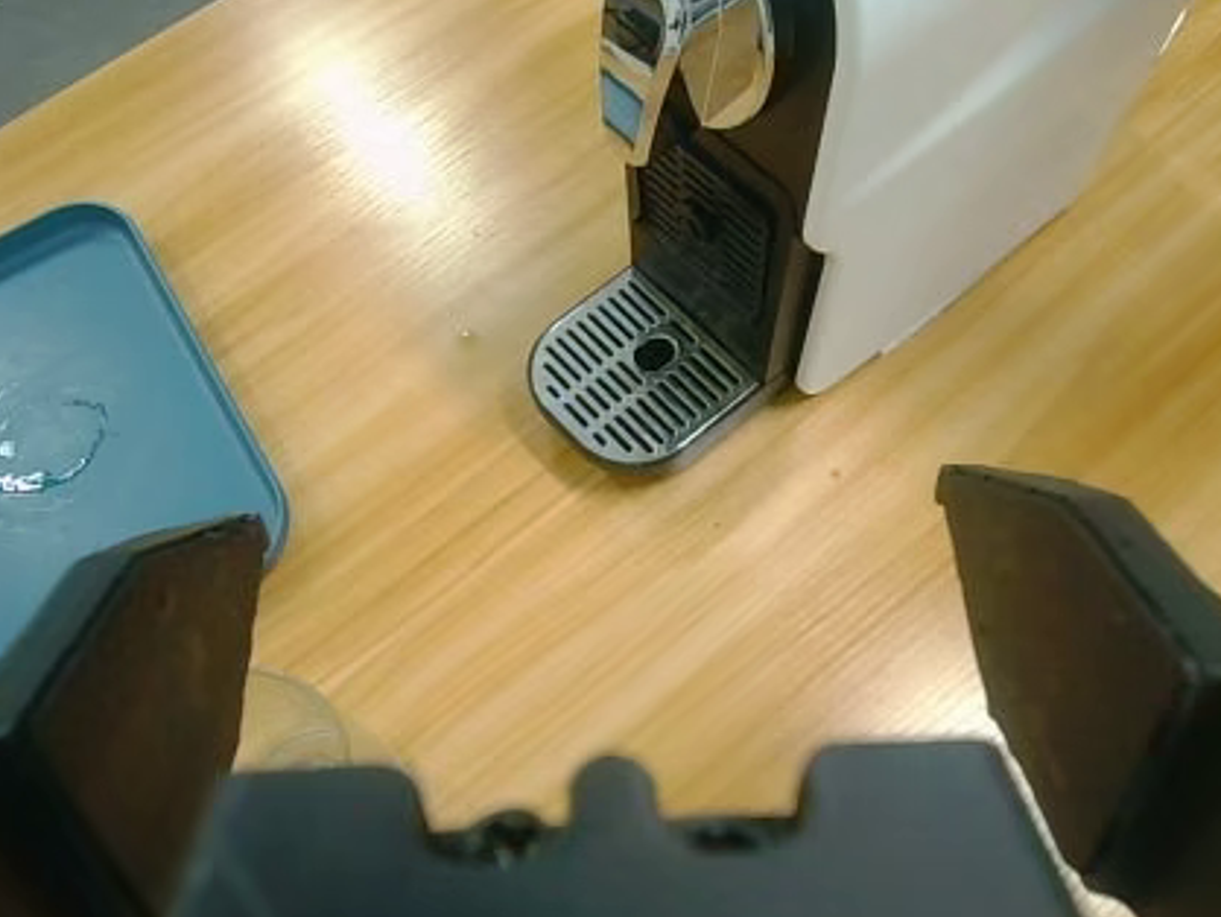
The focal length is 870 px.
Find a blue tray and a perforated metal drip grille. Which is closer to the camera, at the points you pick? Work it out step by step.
Blue tray: at (24, 413), depth ≈ 40.4 cm
Perforated metal drip grille: at (629, 378), depth ≈ 36.5 cm
Compare the depths: 36.5 < 40.4
Closer: perforated metal drip grille
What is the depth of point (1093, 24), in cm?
28.0
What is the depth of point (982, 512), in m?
0.109
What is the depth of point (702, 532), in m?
0.365
